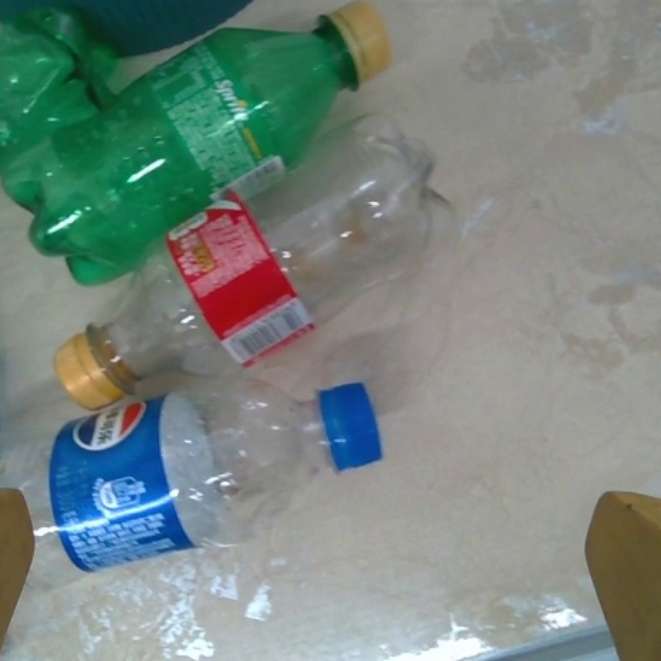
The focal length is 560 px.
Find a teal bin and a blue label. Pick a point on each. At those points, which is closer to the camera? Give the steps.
Teal bin: pixel (145, 14), depth ≈ 24.8 cm
Blue label: pixel (114, 511), depth ≈ 18.5 cm
Depths: 18.5 < 24.8
Closer to the camera: blue label
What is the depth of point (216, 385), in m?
0.208
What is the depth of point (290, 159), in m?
0.222
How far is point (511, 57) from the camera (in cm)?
25.8
